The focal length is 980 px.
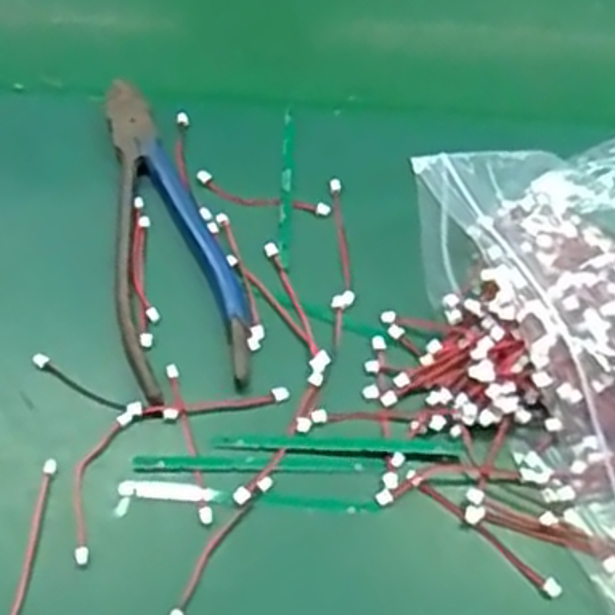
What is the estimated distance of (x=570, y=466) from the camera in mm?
363

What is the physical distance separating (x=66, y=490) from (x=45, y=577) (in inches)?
1.16

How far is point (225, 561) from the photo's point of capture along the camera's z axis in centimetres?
33.7

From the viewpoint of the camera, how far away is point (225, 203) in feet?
1.335

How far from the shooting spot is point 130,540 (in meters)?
0.336

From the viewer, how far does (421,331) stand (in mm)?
385

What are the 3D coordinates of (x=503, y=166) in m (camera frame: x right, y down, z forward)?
(0.077, -0.057, 0.404)

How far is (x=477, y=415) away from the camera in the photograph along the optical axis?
0.366 m

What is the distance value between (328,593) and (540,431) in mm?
94

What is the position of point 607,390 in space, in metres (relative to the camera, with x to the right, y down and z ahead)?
(0.103, 0.028, 0.370)

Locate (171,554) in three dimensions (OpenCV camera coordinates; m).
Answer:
(-0.046, 0.081, 0.335)

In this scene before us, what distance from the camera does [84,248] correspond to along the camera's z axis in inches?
15.11

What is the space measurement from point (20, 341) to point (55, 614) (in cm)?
9.9

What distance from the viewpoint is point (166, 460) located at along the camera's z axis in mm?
349

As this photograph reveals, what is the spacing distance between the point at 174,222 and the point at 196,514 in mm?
118

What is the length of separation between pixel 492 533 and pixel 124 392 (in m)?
0.134

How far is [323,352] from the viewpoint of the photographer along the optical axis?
0.377m

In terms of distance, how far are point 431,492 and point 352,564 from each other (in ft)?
0.123
